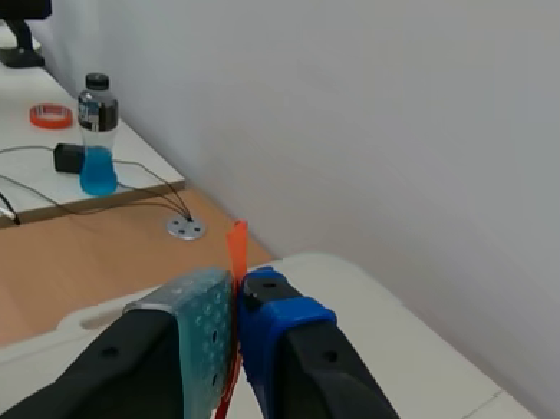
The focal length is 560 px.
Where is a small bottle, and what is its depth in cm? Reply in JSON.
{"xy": [98, 155], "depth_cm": 104.3}
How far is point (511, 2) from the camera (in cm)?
59.0
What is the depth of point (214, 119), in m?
1.056
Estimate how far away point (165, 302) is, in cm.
10.4
